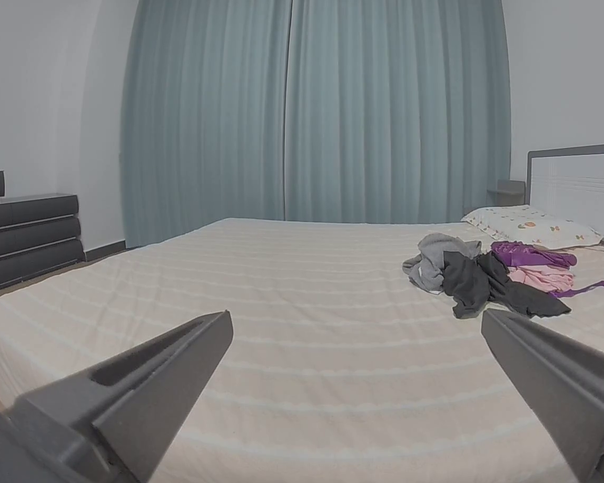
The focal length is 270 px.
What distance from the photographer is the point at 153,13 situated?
187.8 centimetres

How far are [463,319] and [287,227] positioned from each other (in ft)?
3.729

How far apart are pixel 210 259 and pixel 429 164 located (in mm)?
1536

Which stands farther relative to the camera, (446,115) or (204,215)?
(204,215)

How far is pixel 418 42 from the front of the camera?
148.8 centimetres

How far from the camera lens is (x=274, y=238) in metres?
1.314

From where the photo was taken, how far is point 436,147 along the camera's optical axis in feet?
5.478

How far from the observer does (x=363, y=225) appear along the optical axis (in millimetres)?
1565

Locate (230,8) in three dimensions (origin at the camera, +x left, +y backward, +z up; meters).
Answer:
(0.681, -1.722, 1.835)

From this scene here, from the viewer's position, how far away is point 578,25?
59.6 centimetres

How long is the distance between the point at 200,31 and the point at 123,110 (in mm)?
1026

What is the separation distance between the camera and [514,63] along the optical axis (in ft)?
4.175

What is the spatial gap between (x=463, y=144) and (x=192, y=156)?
6.878ft

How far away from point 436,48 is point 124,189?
2.934 m

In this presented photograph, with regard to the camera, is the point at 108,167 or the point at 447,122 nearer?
the point at 447,122

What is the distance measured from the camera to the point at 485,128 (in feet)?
5.092

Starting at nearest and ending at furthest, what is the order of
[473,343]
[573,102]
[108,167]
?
[473,343] → [573,102] → [108,167]

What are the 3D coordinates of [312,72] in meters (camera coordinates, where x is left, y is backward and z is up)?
(-0.038, -1.729, 1.206)

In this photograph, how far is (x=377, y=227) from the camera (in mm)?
1497

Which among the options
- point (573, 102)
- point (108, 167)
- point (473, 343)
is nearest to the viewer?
point (473, 343)

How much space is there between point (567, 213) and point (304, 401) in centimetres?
145.7

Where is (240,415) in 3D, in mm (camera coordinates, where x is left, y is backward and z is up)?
(92, -365, -245)

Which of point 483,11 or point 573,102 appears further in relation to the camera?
point 483,11
